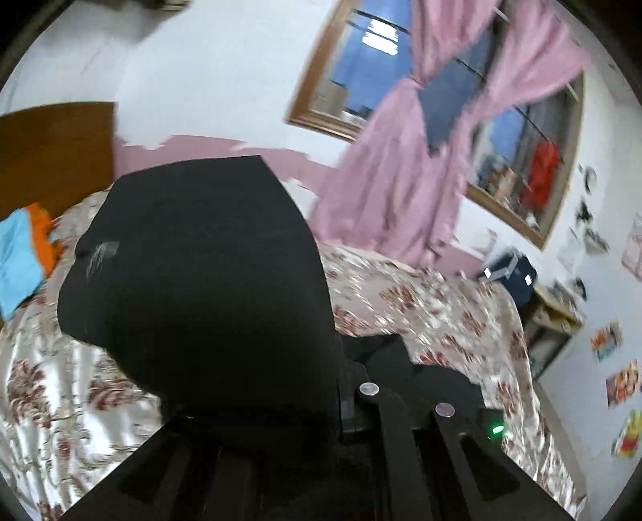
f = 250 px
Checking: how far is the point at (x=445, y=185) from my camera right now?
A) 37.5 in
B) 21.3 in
A
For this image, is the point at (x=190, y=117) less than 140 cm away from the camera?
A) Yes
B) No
A
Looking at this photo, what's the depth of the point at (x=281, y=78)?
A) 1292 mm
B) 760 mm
B
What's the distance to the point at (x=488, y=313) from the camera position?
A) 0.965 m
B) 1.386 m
A
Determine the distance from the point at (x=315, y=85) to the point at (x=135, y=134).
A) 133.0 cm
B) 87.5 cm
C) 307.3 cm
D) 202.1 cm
B
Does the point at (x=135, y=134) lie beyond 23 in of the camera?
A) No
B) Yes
B
